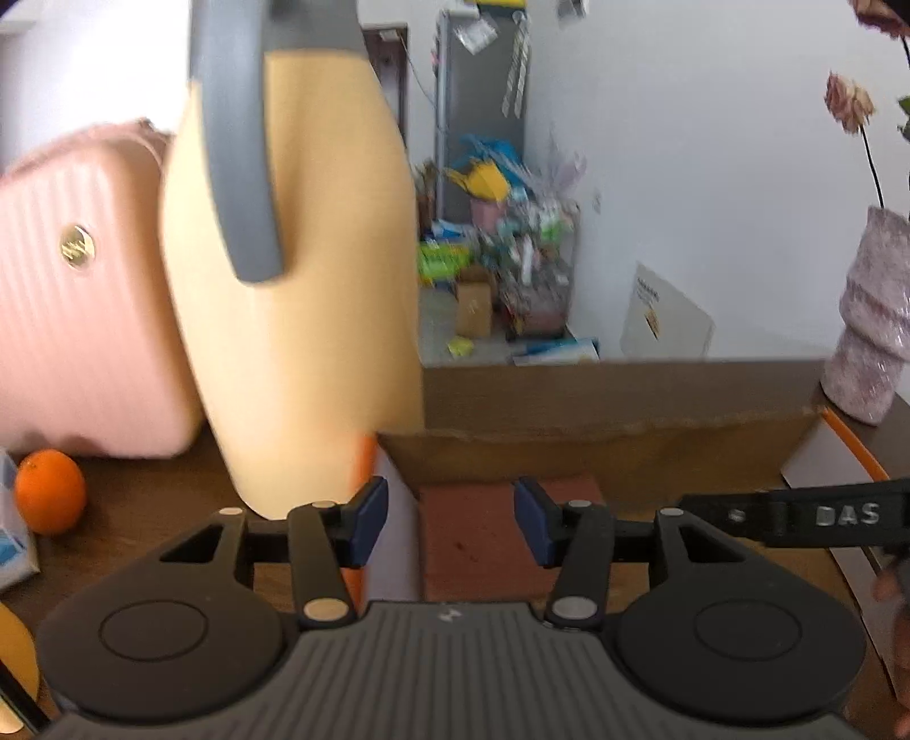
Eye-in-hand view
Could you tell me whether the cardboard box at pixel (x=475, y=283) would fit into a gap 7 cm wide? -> no
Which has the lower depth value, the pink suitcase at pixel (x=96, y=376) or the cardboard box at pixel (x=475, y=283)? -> the pink suitcase
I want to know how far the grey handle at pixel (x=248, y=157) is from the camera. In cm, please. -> 10.3 cm
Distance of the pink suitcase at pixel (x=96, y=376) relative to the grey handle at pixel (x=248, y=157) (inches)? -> 8.5 in
